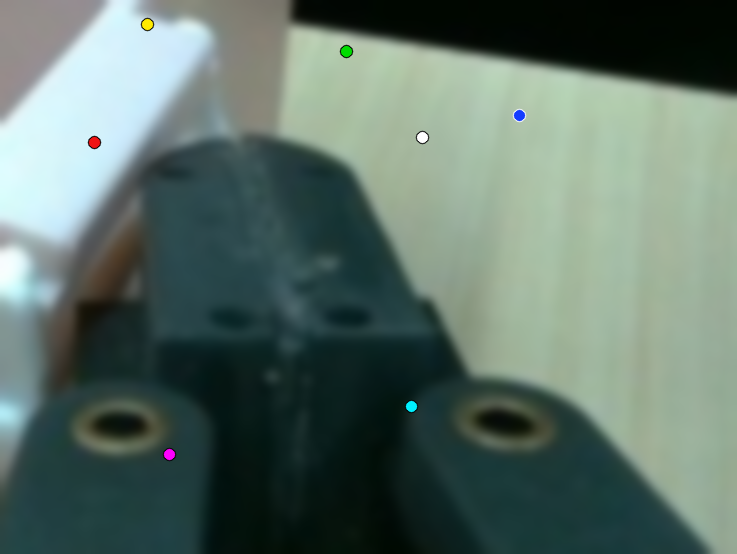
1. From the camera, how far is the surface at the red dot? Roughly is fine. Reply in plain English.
It's about 3 in away.
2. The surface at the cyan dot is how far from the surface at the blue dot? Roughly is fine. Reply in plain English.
Somewhere around 11 in.
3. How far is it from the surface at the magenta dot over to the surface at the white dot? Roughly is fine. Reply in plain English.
Around 10 in, point to point.
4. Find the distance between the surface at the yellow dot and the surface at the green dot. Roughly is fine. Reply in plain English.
Around 10 in, point to point.
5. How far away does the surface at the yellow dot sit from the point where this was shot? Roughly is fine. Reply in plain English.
About 4 in.
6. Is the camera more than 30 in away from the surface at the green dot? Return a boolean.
False
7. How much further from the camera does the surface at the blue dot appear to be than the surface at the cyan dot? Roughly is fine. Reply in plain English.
Estimated 10 in.
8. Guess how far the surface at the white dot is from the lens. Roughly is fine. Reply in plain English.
It's 13 in away.
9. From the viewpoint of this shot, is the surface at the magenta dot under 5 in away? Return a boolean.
True
